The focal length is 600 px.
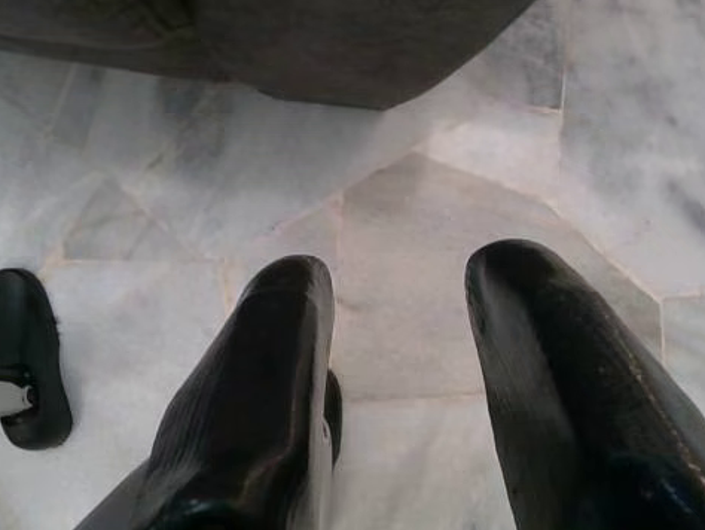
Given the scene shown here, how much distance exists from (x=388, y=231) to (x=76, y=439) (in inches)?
15.91

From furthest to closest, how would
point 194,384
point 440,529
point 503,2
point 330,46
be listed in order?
point 440,529
point 330,46
point 503,2
point 194,384

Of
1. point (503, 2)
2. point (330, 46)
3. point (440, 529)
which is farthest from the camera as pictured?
point (440, 529)

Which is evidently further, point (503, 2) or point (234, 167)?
point (234, 167)

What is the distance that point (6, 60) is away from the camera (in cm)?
62.7

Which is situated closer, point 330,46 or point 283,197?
point 330,46

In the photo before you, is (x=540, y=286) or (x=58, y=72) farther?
(x=58, y=72)

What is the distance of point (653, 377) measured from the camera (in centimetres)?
6.4

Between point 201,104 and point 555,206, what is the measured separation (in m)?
0.39

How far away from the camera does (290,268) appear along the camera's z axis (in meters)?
0.09

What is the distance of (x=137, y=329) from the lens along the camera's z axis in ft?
2.06

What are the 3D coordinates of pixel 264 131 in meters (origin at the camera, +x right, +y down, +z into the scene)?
(-0.094, -0.142, 0.631)

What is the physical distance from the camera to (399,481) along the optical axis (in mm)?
624

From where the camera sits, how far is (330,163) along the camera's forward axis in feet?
2.08

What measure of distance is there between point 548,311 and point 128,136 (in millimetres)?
632

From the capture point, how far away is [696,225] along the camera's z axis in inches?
25.30

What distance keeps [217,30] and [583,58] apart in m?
0.42

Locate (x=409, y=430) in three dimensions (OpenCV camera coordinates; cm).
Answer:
(5.9, 17.3, 62.5)

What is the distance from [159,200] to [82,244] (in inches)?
3.85

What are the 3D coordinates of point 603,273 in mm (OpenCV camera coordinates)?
(262, 8, 640)

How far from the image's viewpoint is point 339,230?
0.63 metres

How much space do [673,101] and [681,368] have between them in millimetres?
279

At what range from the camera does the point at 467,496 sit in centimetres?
62.2
